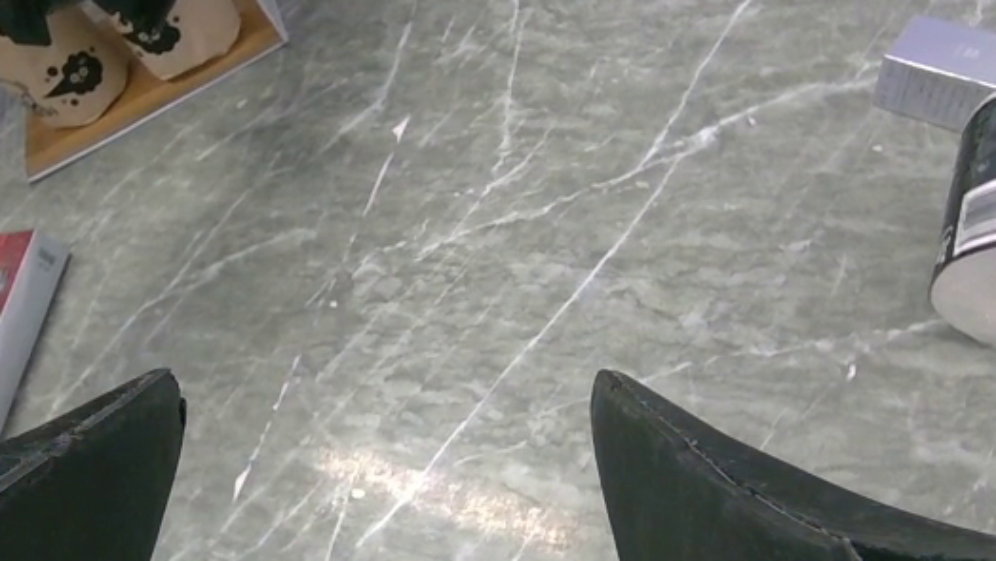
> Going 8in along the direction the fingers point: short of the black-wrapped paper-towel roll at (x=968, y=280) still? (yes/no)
no
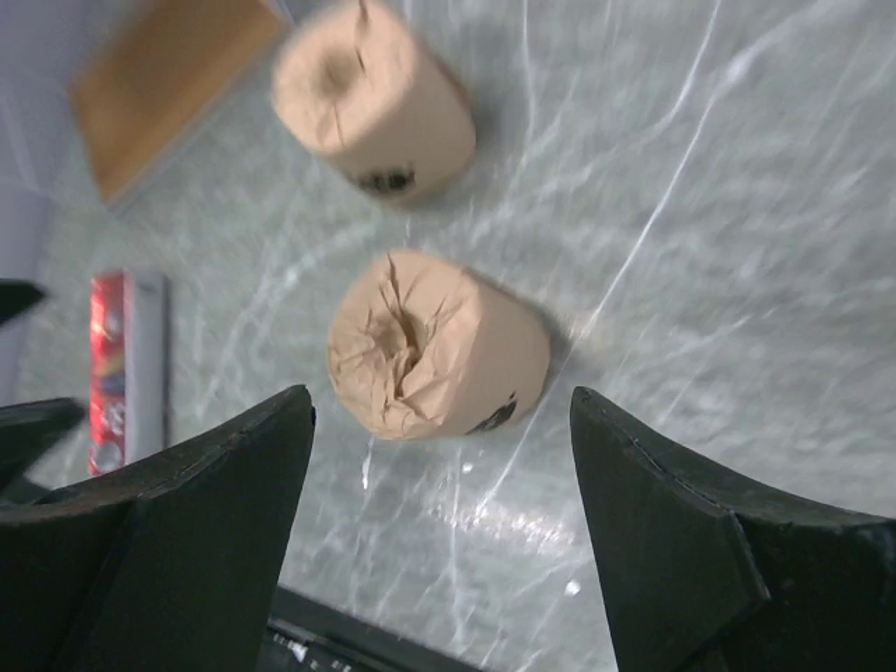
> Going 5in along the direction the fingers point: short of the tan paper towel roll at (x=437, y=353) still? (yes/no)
no
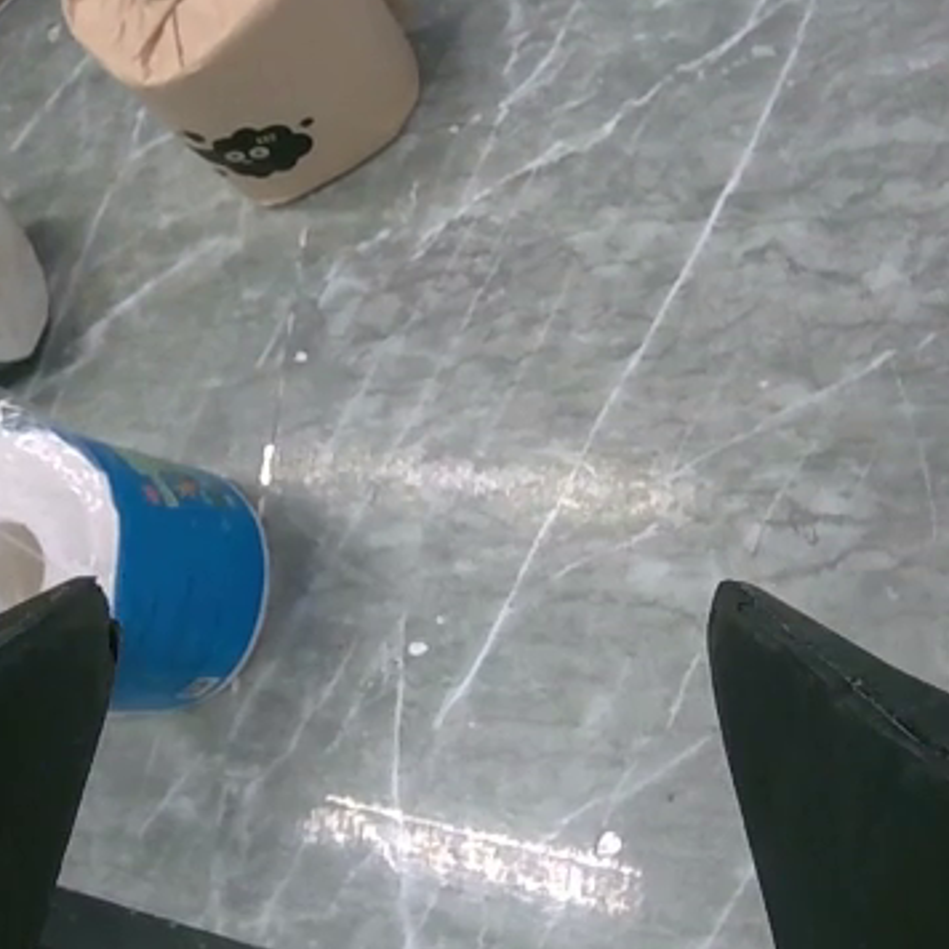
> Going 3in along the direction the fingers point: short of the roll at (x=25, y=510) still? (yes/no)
yes
